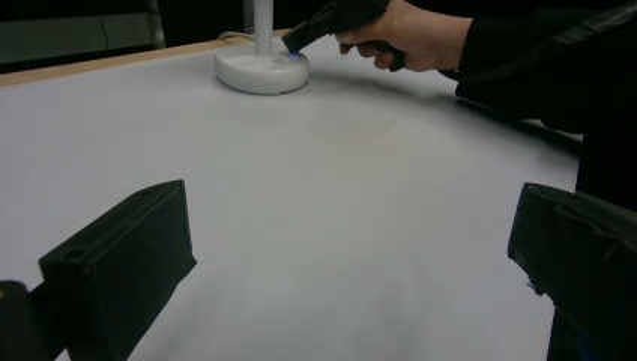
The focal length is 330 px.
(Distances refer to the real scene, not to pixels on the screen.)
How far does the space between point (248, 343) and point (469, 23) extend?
374 millimetres

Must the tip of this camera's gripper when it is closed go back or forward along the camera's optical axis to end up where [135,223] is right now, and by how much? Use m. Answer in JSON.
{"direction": "back", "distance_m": 0.045}

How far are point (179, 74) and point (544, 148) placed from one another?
435mm

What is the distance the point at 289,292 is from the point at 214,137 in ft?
0.575

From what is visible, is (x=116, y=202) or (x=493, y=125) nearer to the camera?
(x=116, y=202)

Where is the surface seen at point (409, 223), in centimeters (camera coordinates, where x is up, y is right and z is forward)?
(-3.0, 6.5, 23.3)

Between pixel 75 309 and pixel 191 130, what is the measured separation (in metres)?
0.269

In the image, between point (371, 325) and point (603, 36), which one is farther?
point (603, 36)

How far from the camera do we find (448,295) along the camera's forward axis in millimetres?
187

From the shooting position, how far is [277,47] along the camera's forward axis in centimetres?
44.4

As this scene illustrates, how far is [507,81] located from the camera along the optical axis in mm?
348

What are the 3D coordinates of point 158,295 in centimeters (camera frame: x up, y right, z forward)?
(-2.7, -3.8, 7.6)

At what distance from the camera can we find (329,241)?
0.695 feet

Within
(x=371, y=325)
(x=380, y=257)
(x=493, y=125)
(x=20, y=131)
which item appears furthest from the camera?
(x=493, y=125)

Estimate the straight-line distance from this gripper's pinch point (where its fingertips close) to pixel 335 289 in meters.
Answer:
0.087

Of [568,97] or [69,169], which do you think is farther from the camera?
[568,97]

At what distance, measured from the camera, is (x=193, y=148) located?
0.922ft

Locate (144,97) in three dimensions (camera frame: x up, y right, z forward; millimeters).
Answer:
(90, -187, 350)

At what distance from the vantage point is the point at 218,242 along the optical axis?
0.201 meters

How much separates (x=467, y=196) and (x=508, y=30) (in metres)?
0.194

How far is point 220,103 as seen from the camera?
358mm

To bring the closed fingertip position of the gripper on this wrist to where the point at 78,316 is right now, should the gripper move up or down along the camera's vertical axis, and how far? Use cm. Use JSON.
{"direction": "down", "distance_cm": 1.7}

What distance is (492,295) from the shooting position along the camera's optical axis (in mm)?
191

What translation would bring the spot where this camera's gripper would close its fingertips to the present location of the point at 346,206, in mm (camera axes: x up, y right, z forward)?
(-12, 11, 127)

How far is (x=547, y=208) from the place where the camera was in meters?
0.076

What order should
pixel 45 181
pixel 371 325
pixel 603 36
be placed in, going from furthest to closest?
1. pixel 603 36
2. pixel 45 181
3. pixel 371 325

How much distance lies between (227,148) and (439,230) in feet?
0.611
